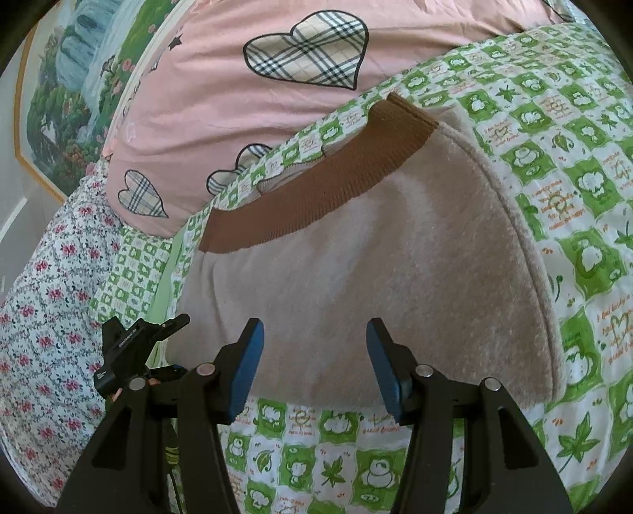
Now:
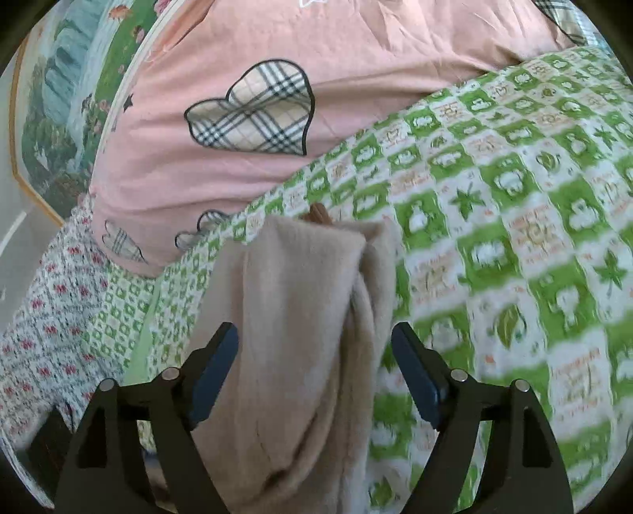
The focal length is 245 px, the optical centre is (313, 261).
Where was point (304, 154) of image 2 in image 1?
[353, 88]
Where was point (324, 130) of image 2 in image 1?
[374, 67]
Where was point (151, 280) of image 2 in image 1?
[169, 239]
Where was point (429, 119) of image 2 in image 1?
[462, 61]
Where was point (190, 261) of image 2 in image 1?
[224, 198]
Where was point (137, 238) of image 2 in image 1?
[162, 184]
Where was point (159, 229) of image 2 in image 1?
[191, 169]
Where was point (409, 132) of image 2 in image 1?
[448, 68]
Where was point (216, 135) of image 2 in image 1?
[273, 66]
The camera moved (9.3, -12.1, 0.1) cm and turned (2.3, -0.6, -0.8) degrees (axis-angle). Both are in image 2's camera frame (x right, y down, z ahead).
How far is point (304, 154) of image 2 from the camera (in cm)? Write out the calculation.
Same point in image 1: (353, 88)
Lens distortion: too large to triangulate
Depth: about 35.5 cm
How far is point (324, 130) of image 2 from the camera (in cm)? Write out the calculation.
Same point in image 1: (374, 67)
Lens distortion: too large to triangulate
Depth: about 31.5 cm
